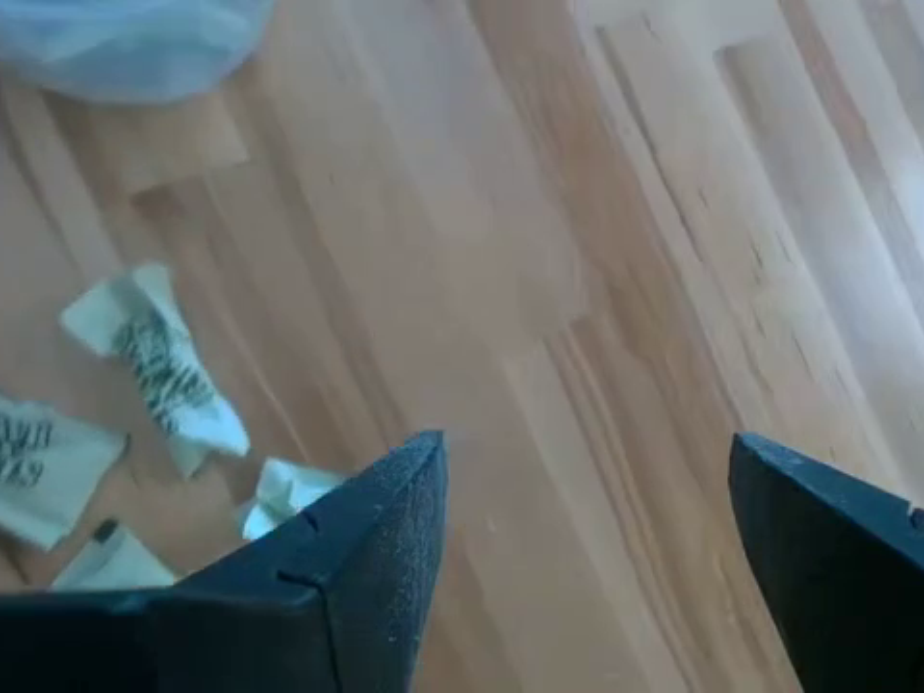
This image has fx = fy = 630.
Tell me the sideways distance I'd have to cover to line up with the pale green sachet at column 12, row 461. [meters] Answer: left: 0.143 meters
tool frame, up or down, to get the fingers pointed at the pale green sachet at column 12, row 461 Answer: down
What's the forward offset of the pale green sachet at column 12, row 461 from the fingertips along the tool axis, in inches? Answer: 1.6 inches
